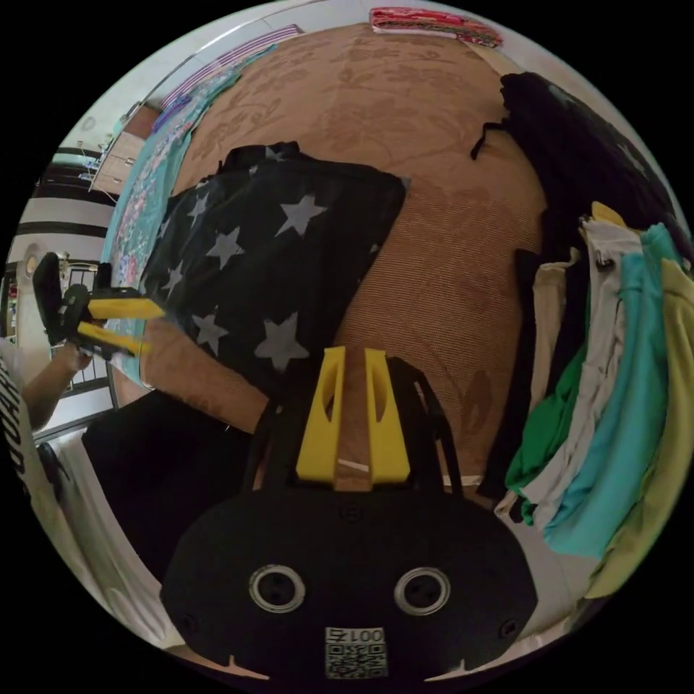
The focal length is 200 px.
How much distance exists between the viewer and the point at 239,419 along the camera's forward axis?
0.378m

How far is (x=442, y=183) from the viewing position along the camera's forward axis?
0.801ft

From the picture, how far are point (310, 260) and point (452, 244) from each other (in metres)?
0.224

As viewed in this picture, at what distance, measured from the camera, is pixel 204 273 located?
0.363 meters

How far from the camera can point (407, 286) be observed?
0.285 meters

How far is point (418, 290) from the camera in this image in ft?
0.922

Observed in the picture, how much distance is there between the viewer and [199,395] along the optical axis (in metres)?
0.396

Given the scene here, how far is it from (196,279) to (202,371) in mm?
208

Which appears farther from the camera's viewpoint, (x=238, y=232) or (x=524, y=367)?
(x=238, y=232)

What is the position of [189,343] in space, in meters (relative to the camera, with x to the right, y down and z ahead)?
(-0.378, -0.028, 0.395)

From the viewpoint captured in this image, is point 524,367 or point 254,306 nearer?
point 524,367

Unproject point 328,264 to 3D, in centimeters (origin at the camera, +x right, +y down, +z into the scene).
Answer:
(-3.3, -14.3, 30.5)

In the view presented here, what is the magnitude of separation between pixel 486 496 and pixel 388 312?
1.239ft

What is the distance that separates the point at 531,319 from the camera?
0.229 meters

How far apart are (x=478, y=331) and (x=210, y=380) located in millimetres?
515

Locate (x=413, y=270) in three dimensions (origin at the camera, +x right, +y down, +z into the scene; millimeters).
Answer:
(96, -125, 279)

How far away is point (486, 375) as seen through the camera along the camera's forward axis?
267 mm

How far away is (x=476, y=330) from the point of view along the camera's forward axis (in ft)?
0.868

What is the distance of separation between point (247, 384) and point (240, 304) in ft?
0.503

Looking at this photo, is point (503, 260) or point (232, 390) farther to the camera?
point (232, 390)

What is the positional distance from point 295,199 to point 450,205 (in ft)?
0.870
